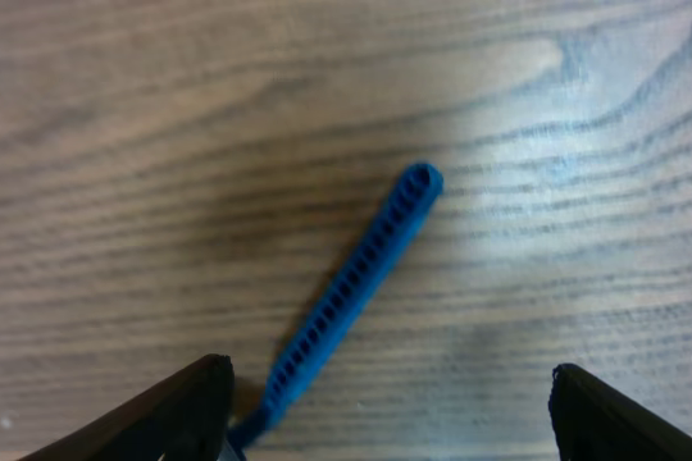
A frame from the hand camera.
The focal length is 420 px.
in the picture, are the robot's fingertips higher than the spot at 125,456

yes

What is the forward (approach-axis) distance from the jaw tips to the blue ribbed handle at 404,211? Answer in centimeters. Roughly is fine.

4 centimeters

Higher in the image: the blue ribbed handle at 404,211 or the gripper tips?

the blue ribbed handle at 404,211

